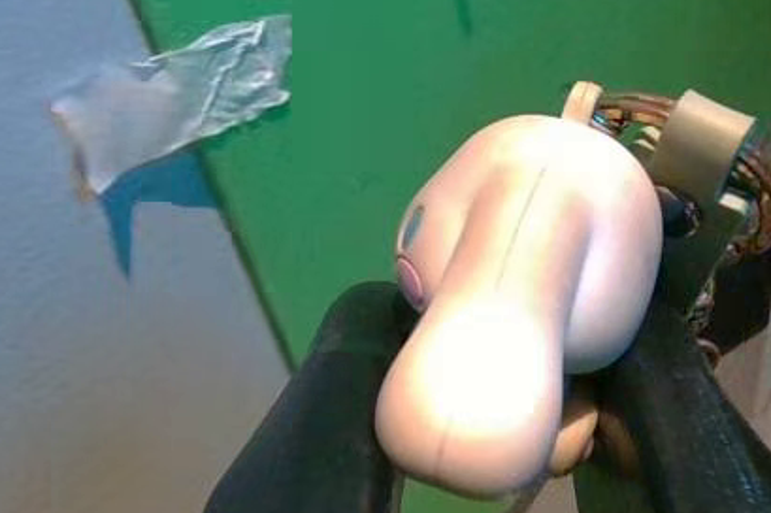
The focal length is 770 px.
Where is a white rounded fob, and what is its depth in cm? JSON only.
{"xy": [517, 295], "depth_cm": 6.8}
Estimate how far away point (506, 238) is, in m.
0.070
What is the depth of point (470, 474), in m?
0.063
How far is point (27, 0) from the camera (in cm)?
16.5
